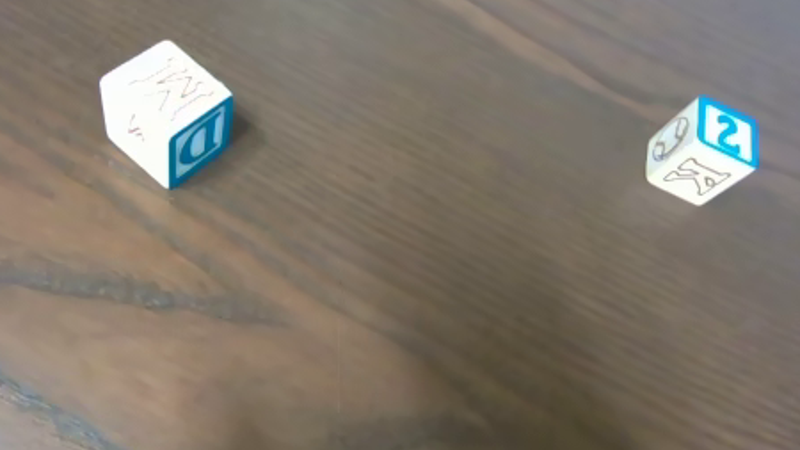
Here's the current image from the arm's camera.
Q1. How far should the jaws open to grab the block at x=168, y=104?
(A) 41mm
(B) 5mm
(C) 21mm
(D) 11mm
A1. (A)

